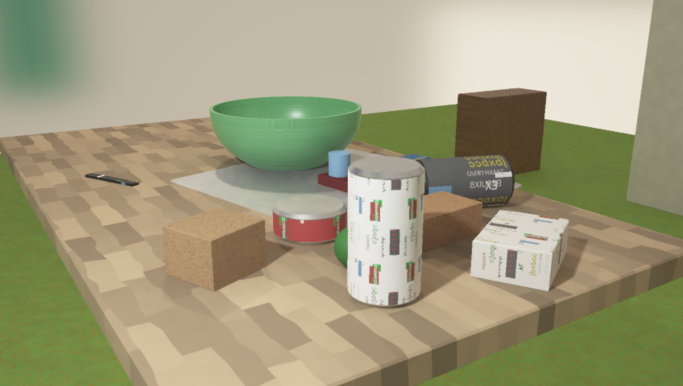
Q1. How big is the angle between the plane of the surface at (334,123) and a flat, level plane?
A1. 86°.

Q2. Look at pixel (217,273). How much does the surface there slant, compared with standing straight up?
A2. 0°.

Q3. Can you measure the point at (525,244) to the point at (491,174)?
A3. 208 millimetres.

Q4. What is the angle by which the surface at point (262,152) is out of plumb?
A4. 35°.

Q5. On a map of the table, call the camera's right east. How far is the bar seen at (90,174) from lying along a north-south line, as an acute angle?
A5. 59°.

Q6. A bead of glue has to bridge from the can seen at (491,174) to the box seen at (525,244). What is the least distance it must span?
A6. 93 millimetres.

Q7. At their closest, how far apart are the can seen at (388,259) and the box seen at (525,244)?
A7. 61 millimetres.

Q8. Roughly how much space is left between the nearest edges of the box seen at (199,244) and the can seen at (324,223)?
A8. 59 millimetres.

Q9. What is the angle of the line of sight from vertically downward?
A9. 73°.

